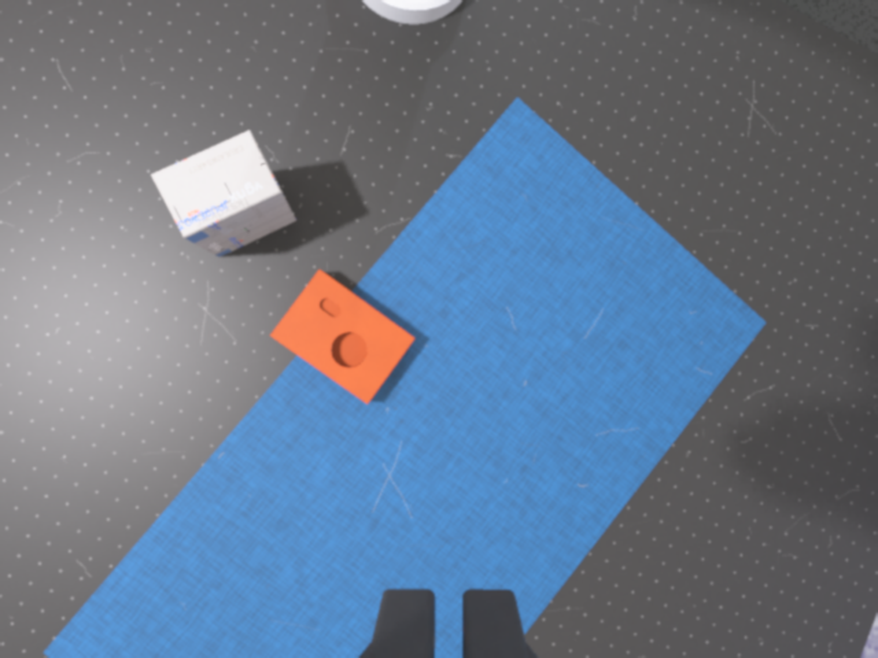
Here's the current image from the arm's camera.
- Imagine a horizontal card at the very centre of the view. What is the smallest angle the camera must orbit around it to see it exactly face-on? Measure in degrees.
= 7
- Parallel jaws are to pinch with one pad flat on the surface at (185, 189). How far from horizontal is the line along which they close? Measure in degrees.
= 90
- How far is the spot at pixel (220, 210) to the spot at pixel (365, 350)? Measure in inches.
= 5
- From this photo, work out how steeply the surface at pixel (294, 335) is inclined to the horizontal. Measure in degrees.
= 0
